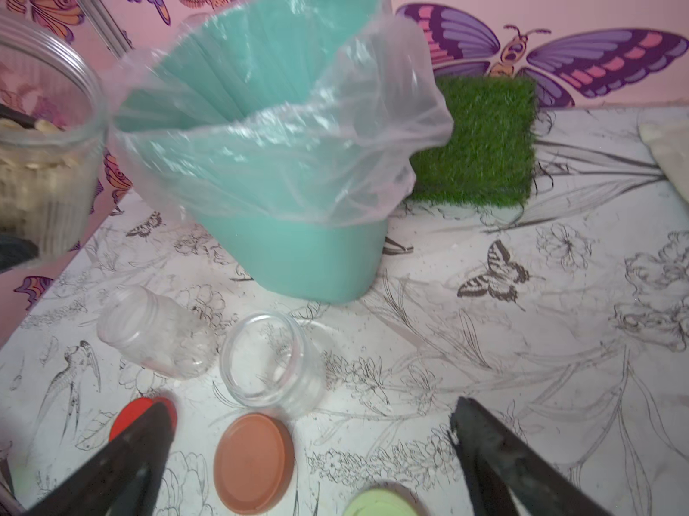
The camera sees the spot at pixel x=243, y=229 at a depth of 9.7 in.
From the spot at pixel x=243, y=229 to the spot at pixel x=585, y=241 it is 15.2 in.
Between the spot at pixel x=120, y=325 and the spot at pixel x=585, y=241, the one closer to the camera is the spot at pixel x=120, y=325.
When the spot at pixel x=597, y=79 and the spot at pixel x=586, y=226 are compared by distance to the camera, the closer is the spot at pixel x=586, y=226.
The direct distance between the spot at pixel x=600, y=344 and the spot at pixel x=586, y=226 works out to 5.4 in.
The spot at pixel x=280, y=283 sits 13.7 in from the camera.
